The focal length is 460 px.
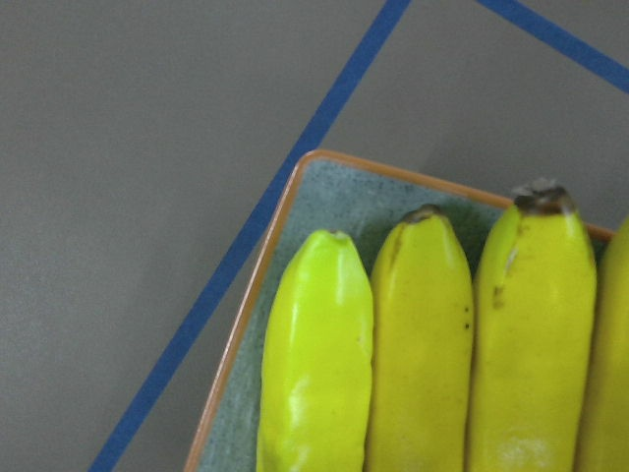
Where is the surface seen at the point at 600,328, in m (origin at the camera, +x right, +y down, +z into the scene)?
(0.089, 0.028, 0.142)

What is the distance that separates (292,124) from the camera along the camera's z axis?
8.75 inches

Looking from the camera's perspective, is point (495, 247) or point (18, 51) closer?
point (495, 247)

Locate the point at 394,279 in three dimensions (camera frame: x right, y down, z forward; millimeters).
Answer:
(26, 13, 146)

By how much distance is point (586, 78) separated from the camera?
0.708 feet

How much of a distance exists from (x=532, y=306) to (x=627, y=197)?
0.119 meters

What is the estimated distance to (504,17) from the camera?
217 mm

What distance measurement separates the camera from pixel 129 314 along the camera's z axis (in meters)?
0.226

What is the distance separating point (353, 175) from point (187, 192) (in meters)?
0.101

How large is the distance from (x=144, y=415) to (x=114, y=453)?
2.5 centimetres

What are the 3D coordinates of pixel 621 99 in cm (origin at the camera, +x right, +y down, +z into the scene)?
(14.6, -6.6, 21.5)

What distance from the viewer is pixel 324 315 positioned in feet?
0.468

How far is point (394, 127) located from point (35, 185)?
0.180m

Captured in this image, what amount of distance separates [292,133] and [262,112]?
0.058 feet

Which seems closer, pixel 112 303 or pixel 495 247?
pixel 495 247

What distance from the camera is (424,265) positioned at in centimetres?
14.3

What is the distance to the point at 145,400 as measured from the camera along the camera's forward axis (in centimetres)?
22.5

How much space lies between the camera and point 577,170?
0.710 feet

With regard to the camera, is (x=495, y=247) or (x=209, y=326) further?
(x=209, y=326)

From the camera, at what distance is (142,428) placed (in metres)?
0.225

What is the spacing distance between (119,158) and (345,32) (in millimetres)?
127
